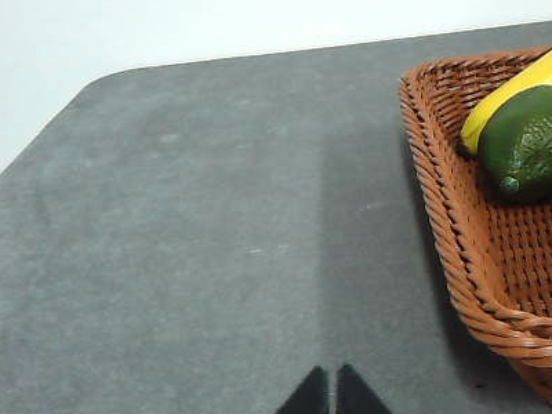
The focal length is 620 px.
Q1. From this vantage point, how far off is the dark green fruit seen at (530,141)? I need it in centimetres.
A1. 32.9

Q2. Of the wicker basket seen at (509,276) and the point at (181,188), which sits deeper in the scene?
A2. point at (181,188)

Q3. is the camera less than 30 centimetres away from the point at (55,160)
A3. no

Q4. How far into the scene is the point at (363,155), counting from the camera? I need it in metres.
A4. 0.467

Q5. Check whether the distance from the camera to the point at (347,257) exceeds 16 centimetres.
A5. yes

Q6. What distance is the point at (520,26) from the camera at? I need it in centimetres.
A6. 67.3

